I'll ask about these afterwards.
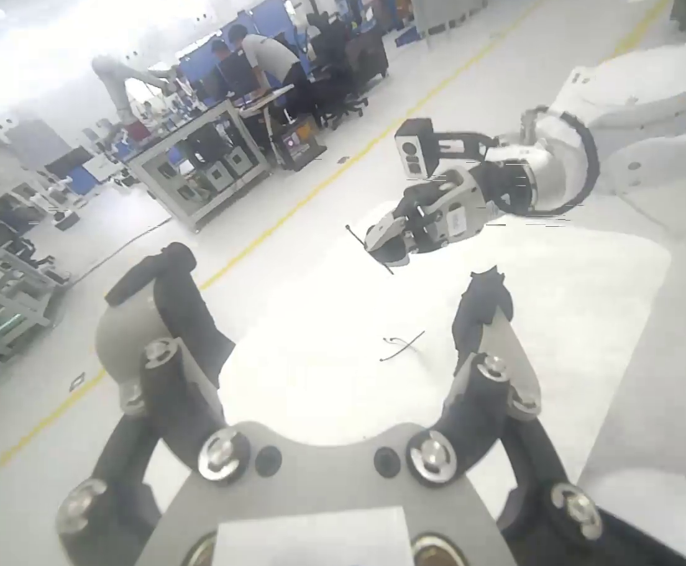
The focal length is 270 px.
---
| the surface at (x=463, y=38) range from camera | 3.8 m |
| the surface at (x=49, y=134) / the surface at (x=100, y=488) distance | 7.0 m |
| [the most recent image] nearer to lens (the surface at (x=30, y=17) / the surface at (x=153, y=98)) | the surface at (x=153, y=98) |
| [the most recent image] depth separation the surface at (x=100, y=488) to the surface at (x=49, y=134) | 4.2 m |
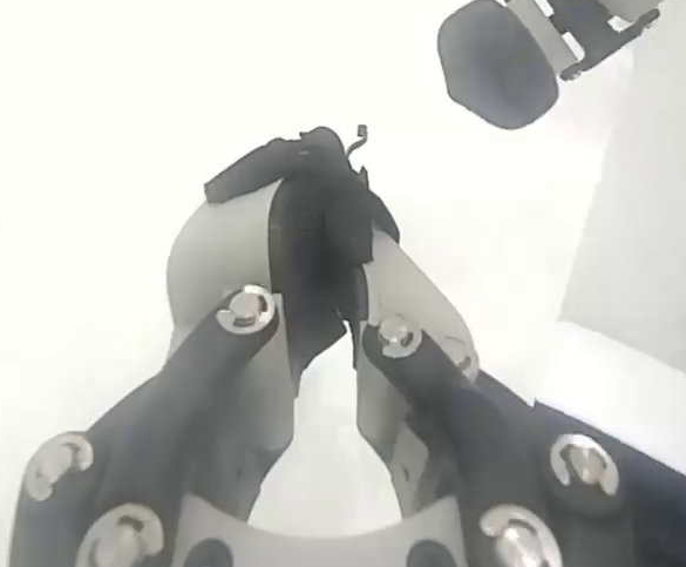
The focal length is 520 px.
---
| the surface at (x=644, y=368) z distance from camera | 0.8 m |
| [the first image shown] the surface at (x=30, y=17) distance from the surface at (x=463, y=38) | 6.4 m |
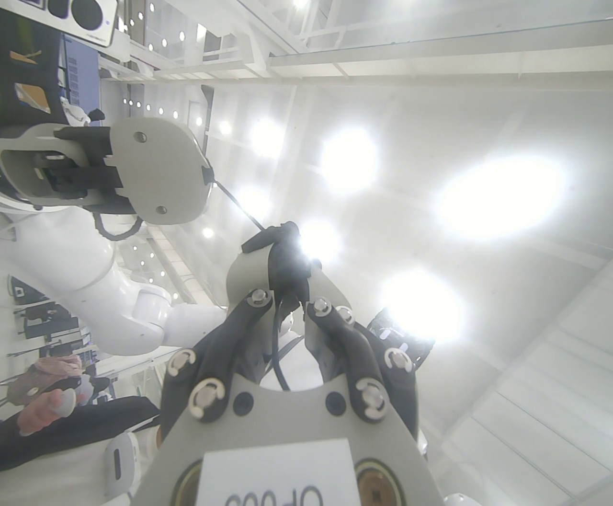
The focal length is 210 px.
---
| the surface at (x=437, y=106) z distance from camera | 3.4 m |
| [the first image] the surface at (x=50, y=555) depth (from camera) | 1.3 m |
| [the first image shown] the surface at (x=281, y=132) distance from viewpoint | 3.0 m |
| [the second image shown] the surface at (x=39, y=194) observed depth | 0.4 m |
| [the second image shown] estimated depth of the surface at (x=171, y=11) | 0.4 m |
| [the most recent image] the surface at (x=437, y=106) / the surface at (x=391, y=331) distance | 4.3 m |
